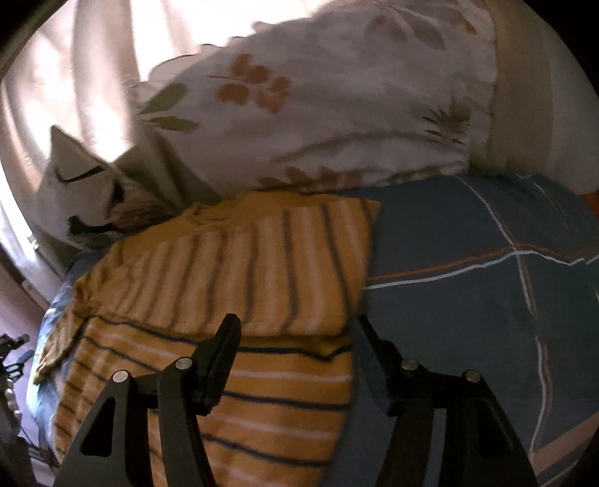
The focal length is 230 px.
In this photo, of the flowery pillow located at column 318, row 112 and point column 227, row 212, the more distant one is point column 227, row 212.
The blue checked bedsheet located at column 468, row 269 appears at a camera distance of 16.3 centimetres.
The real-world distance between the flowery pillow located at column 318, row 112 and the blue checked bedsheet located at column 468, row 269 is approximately 21.3 centimetres.
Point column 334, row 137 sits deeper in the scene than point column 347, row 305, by 7.0 centimetres.
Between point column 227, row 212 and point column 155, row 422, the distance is 26.9 centimetres.
